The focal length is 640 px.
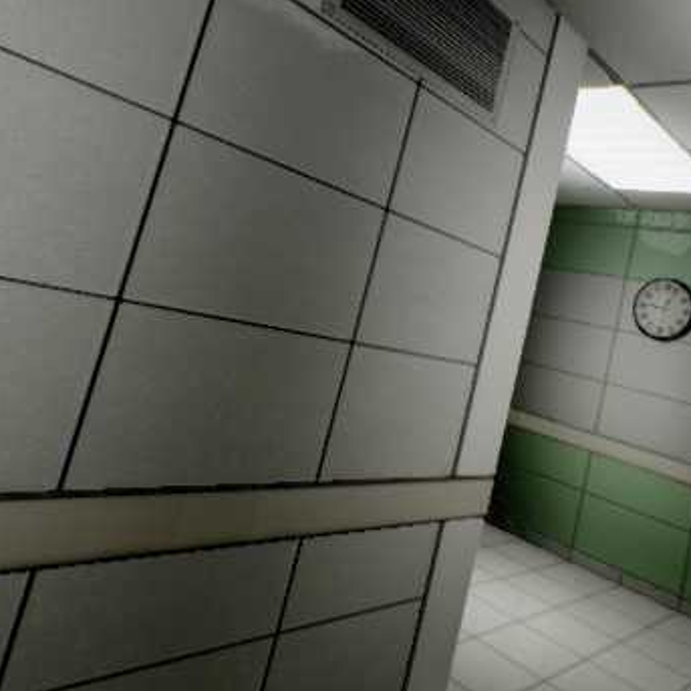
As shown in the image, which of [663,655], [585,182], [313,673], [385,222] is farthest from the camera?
[585,182]

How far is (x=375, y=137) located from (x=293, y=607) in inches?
63.7

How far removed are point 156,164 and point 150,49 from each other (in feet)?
0.96

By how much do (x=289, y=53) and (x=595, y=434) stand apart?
4.88m

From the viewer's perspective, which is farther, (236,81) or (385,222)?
(385,222)

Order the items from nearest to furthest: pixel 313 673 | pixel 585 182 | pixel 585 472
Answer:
pixel 313 673, pixel 585 182, pixel 585 472

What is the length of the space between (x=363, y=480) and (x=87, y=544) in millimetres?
923

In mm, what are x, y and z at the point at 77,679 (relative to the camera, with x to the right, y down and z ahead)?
(-652, 826, 1967)

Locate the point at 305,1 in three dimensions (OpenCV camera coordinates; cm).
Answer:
(-12, -106, 189)

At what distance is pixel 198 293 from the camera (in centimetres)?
191

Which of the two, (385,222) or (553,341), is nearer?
(385,222)

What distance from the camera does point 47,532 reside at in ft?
5.82

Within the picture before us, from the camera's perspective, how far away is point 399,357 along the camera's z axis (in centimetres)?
249

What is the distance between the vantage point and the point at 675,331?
527 cm

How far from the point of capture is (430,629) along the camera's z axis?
115 inches

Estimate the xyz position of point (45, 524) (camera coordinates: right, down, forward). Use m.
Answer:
(-0.68, 0.40, 1.76)

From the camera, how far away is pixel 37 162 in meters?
1.58

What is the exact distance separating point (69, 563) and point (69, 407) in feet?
1.23

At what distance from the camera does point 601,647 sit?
14.1 feet

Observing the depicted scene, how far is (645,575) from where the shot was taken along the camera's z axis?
5.37 metres

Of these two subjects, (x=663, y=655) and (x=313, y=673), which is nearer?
(x=313, y=673)

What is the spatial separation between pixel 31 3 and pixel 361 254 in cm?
117

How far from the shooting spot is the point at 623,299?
18.8 ft
